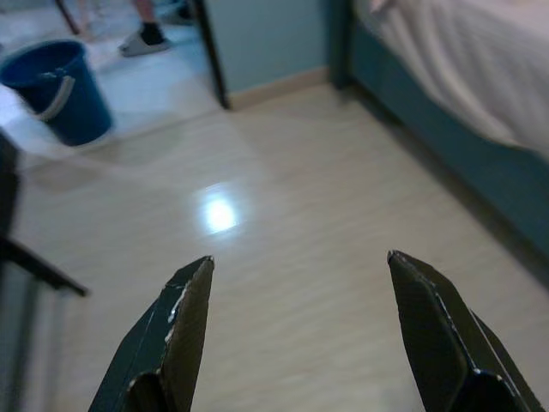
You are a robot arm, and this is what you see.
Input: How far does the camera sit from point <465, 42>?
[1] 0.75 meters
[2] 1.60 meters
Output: 1
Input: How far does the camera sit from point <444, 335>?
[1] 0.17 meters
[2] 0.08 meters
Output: 2
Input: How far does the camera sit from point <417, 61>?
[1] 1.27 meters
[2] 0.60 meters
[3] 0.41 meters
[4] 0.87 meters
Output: 4
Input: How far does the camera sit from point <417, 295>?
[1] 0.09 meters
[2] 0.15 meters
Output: 1
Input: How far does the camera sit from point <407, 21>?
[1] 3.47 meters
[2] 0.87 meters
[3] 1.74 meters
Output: 2
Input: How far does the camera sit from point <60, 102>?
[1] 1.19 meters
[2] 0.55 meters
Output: 1
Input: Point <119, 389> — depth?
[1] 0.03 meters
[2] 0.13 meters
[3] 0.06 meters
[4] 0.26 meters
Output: 3
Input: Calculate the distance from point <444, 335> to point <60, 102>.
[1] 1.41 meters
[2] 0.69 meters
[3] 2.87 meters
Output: 1
